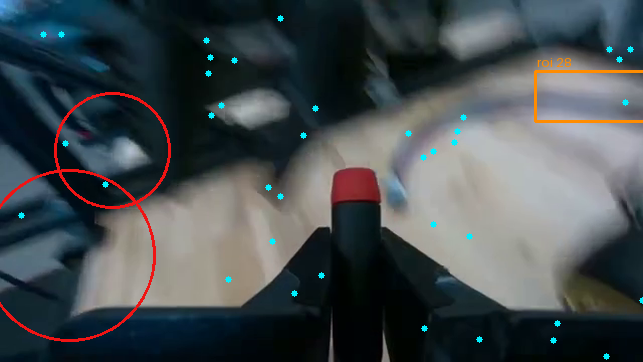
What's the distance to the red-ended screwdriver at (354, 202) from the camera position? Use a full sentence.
The camera is separated from the red-ended screwdriver at (354, 202) by 9.1 cm.
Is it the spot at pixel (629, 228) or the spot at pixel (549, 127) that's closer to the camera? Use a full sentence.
Looking at the spot at pixel (629, 228) and the spot at pixel (549, 127), the camera sits closer to the spot at pixel (629, 228).
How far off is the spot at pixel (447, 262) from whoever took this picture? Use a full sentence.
The camera depth at the spot at pixel (447, 262) is 28.1 cm.
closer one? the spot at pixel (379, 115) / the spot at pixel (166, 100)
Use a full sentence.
Of the spot at pixel (379, 115) and the spot at pixel (166, 100), the shallower in depth is the spot at pixel (166, 100).
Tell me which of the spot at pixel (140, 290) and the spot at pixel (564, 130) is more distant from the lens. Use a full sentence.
Between the spot at pixel (564, 130) and the spot at pixel (140, 290), the one that lies farther from the camera is the spot at pixel (564, 130).
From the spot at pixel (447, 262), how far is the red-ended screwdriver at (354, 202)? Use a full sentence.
Measured point to point, the spot at pixel (447, 262) and the red-ended screwdriver at (354, 202) are 22.4 cm apart.
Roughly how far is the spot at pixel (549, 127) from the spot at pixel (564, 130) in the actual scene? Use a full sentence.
Taking depth into account, the spot at pixel (549, 127) and the spot at pixel (564, 130) are 1.4 cm apart.
